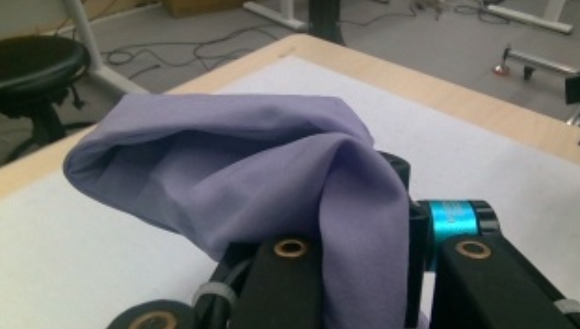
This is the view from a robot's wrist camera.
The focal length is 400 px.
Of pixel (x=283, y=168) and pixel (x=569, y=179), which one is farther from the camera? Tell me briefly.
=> My answer is pixel (x=569, y=179).
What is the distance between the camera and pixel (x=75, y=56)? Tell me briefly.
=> About 105.3 centimeters from the camera.
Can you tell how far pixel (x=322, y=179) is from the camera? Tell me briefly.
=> It's roughly 8.1 centimeters from the lens.
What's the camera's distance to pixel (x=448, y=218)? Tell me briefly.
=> It's 8.4 centimeters away.
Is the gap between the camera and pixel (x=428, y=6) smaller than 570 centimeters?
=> yes
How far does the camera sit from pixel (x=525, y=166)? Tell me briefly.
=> About 37.9 centimeters from the camera.
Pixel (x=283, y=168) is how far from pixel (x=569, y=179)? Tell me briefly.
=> ~38.6 centimeters
